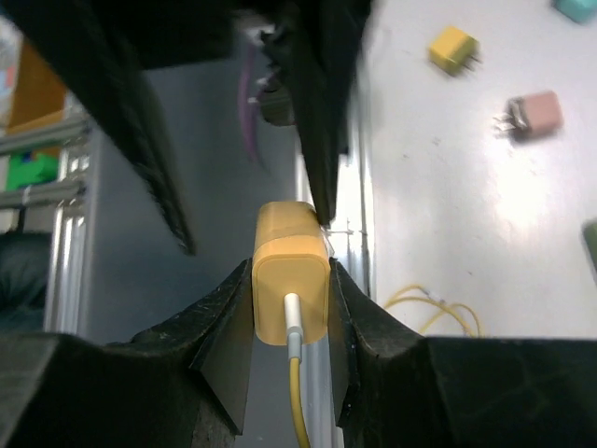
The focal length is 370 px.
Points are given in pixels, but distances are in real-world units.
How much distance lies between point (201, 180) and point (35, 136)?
1.316 ft

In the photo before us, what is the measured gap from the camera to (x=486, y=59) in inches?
17.69

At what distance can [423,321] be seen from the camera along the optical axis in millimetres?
430

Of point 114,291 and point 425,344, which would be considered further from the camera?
point 114,291

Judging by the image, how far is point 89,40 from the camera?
91mm

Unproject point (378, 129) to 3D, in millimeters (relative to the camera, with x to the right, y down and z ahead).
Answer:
(96, -123, 487)

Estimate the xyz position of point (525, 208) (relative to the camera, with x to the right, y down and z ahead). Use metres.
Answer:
(0.248, -0.015, 0.409)

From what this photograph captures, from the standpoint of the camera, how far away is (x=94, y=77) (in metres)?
0.097

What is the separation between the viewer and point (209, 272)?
0.543 metres

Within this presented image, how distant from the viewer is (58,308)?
646 millimetres

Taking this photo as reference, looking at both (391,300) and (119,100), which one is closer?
(119,100)

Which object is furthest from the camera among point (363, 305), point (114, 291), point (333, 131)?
point (114, 291)

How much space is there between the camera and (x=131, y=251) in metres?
0.603

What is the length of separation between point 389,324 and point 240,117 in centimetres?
52.7

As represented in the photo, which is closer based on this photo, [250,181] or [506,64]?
[506,64]

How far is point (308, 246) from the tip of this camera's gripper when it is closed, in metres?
0.024

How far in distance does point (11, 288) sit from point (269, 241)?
3.152ft

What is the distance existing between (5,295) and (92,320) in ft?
1.250

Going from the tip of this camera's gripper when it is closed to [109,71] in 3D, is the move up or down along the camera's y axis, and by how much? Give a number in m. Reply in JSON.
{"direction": "up", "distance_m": 0.059}

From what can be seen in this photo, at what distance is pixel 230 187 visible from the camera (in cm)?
55.1

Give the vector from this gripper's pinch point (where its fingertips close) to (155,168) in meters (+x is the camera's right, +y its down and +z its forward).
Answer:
(-0.043, -0.036, -0.032)

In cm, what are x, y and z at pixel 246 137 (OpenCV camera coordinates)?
(-8.9, -12.8, 55.4)

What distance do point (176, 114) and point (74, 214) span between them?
0.899 ft

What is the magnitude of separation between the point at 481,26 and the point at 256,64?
12.59 inches

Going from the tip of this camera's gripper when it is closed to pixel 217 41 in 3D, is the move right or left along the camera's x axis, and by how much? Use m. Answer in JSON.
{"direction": "left", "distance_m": 0.029}

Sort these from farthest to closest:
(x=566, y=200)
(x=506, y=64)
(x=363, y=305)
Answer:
(x=506, y=64)
(x=566, y=200)
(x=363, y=305)

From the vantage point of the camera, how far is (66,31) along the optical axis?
8.8 cm
